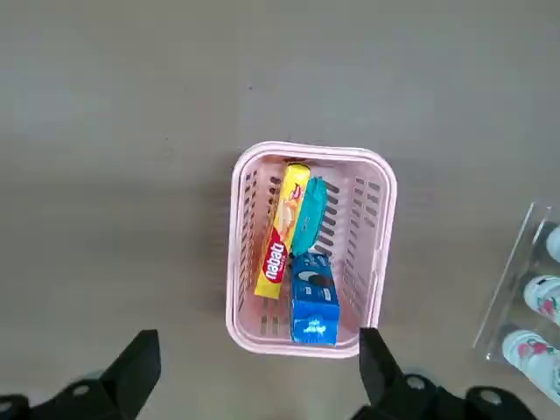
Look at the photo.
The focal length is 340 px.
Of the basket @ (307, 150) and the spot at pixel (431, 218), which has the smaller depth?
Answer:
basket @ (307, 150)
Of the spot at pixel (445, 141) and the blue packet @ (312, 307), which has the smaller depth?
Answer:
blue packet @ (312, 307)
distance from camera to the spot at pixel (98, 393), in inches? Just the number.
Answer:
3.7
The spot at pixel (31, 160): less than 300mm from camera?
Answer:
no
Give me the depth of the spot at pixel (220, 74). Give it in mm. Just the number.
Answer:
524
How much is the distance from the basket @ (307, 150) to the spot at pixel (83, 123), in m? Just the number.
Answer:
0.380
